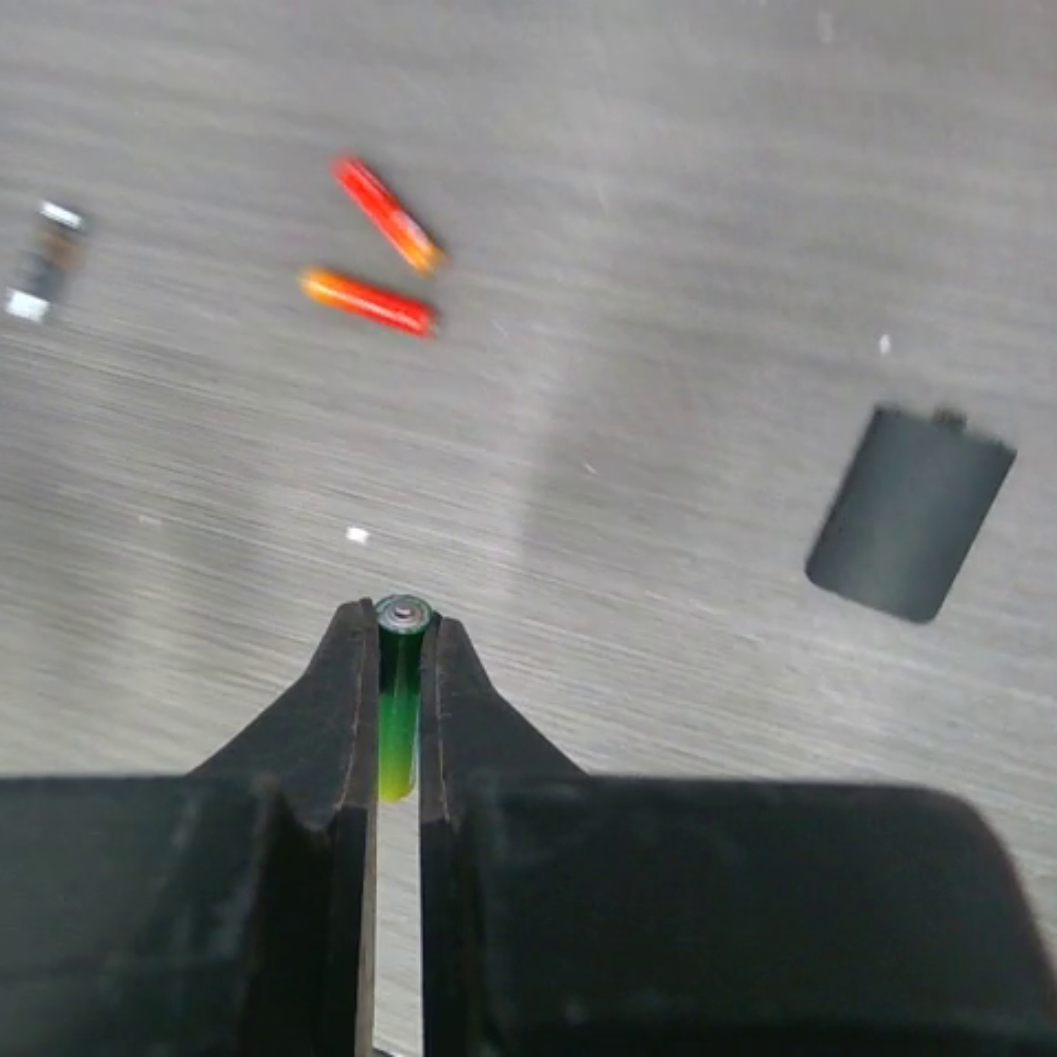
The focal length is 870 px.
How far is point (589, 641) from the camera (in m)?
0.283
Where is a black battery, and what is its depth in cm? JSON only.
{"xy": [923, 483], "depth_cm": 24.8}
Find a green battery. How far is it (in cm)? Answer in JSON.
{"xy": [404, 617], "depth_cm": 13.7}
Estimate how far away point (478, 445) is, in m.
0.284
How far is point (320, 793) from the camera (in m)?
0.073
